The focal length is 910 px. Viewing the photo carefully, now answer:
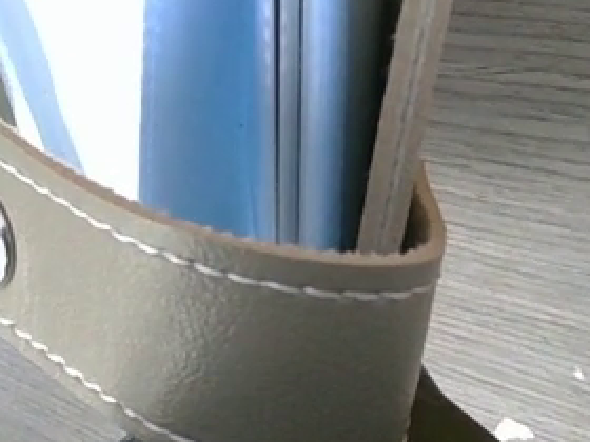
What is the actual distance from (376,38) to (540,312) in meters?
0.14

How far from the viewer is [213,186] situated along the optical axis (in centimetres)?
8.8

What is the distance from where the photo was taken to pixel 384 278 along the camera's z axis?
69mm

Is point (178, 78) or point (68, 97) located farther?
point (68, 97)

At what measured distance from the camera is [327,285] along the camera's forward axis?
0.07m

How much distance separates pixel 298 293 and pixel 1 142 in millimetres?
33

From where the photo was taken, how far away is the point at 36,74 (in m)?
0.15

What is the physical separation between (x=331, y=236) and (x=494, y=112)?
0.402 ft

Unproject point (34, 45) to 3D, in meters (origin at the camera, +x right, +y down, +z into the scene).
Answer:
(-0.042, -0.028, 0.149)

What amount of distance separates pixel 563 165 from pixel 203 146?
0.397ft

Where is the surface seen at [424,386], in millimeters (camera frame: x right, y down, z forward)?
(16, 20, 107)

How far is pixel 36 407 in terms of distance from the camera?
36.6 centimetres

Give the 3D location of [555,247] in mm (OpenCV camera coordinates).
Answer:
(57, 6, 197)

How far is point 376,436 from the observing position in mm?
76

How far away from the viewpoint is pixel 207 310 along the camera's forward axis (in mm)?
70

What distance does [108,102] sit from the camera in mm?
145

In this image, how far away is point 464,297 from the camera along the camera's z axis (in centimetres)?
21.7
